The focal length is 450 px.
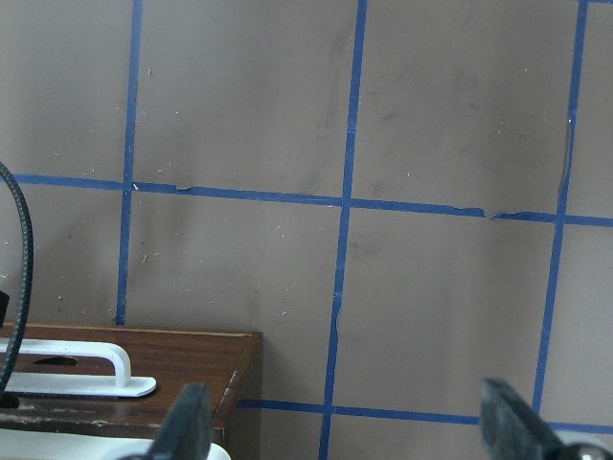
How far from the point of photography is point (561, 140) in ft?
1.603

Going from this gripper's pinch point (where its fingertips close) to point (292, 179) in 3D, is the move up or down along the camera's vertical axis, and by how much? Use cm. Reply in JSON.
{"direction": "up", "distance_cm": 11.6}

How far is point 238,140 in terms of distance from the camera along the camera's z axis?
49.2 centimetres

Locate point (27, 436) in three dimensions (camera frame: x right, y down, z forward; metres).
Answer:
(-0.209, 0.153, 0.329)

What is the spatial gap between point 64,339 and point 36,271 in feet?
0.288

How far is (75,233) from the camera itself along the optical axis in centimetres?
50.2

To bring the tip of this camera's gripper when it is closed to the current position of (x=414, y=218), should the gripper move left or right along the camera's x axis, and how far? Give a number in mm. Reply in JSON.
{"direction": "right", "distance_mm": 107}

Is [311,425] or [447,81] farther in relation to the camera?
[311,425]

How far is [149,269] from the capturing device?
504mm

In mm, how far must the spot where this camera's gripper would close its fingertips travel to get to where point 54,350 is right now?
322

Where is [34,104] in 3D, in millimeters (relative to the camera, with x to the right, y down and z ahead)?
(-304, -141, 491)

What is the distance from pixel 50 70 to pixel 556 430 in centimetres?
70.6

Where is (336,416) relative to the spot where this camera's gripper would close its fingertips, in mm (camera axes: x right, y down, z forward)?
(21, 156, 355)

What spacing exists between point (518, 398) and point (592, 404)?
0.492 meters

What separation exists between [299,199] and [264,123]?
0.303ft

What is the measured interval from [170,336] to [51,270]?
158 millimetres

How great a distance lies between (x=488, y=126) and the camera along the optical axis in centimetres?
48.8

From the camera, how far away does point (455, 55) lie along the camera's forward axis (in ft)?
1.583

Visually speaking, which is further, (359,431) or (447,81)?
(359,431)

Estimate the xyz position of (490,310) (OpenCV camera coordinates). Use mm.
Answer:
(208, 90, 504)

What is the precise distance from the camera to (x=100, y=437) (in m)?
0.334

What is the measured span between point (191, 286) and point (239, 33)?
0.285m

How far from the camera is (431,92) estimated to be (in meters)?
0.486

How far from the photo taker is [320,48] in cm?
48.3
